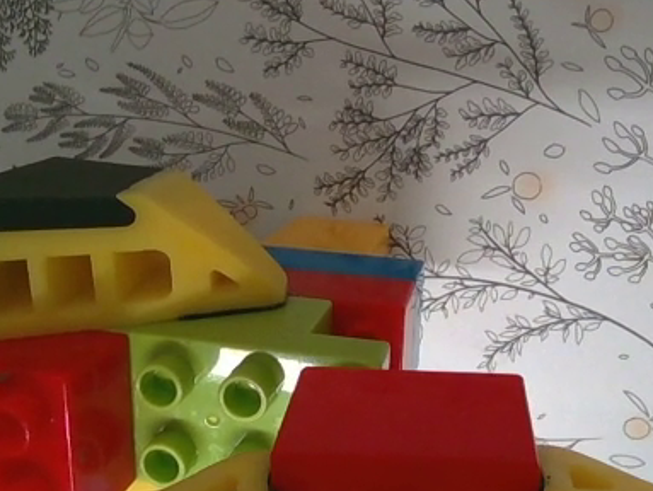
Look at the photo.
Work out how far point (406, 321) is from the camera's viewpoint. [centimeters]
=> ~15.4 cm
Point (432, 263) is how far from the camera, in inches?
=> ~8.7 in
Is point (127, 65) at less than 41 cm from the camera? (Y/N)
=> Y
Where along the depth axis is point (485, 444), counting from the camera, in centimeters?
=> ~8.0 cm
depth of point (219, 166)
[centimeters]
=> ~23.1 cm
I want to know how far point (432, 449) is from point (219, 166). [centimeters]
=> ~16.8 cm
